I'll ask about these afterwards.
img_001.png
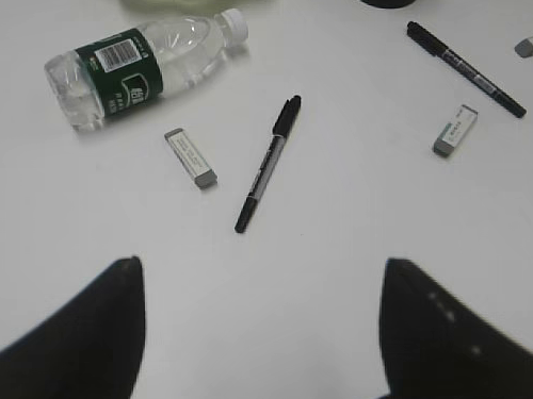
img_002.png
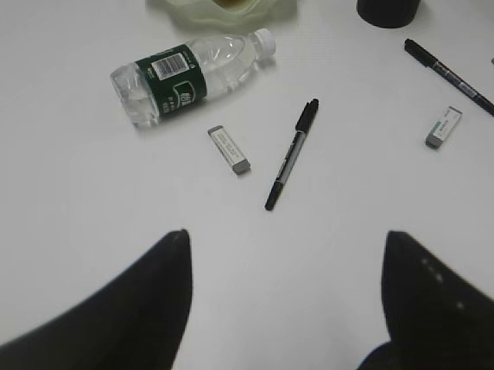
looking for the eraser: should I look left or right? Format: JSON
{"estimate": "right"}
